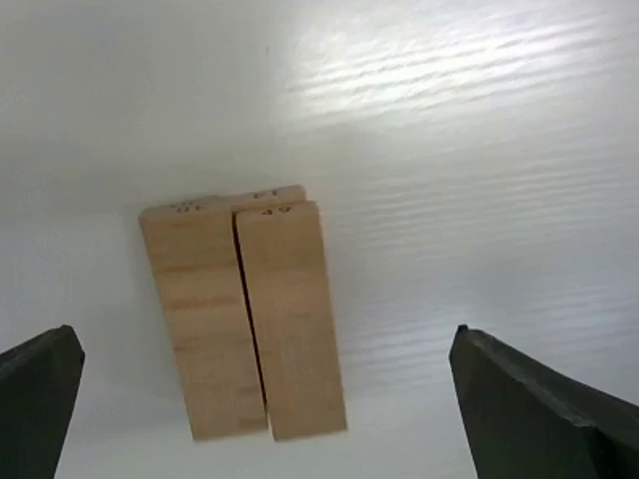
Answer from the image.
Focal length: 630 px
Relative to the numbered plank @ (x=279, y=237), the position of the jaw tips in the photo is lower.
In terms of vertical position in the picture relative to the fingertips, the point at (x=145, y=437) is further down.
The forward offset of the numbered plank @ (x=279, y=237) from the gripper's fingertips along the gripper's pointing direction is 0.048m.
